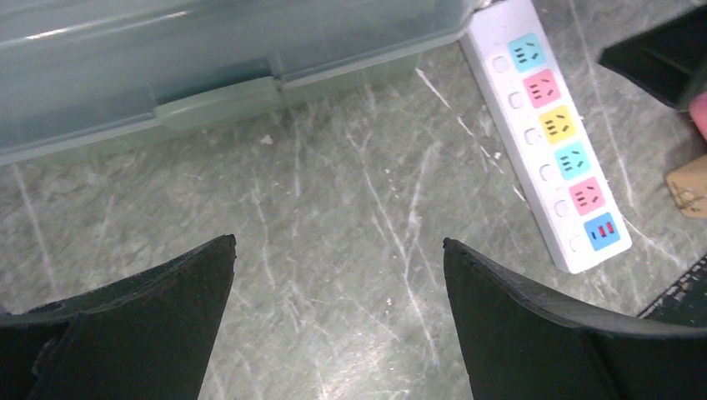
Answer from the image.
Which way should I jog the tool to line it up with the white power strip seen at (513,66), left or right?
right
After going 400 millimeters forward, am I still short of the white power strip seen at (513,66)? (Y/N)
N
